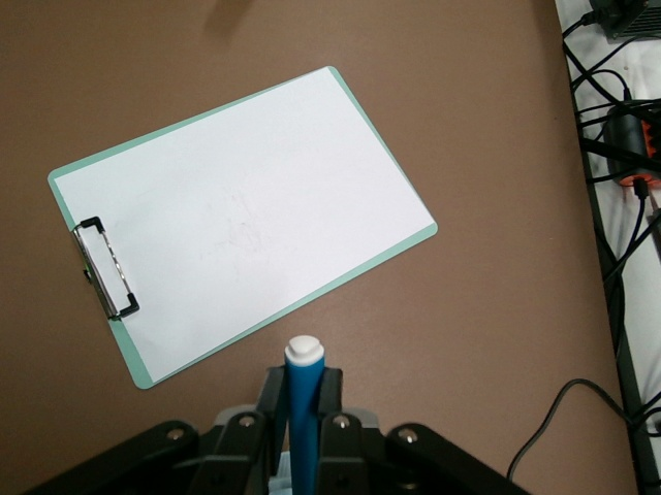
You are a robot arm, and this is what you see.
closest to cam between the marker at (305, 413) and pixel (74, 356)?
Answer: marker at (305, 413)
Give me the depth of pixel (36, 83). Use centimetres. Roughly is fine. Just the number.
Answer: 40
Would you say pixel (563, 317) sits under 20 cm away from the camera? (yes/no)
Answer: no
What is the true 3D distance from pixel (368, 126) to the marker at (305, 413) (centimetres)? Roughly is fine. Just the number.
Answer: 34
